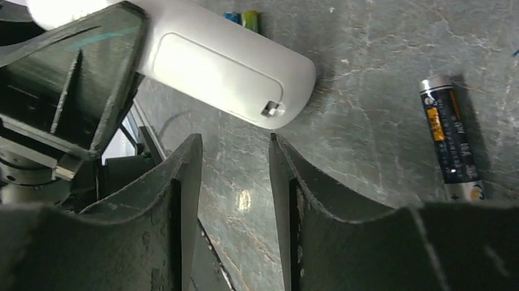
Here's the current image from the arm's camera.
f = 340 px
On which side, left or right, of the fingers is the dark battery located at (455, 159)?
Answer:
Pretty sure it's right.
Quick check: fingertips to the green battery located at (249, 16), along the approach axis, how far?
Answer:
9.4 cm in the pointing direction.
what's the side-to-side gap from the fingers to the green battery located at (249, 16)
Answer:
My estimate is 1.0 cm right.
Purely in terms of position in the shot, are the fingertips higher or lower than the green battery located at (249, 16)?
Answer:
The fingertips are lower in the shot.
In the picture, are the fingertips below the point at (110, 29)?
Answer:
Yes.
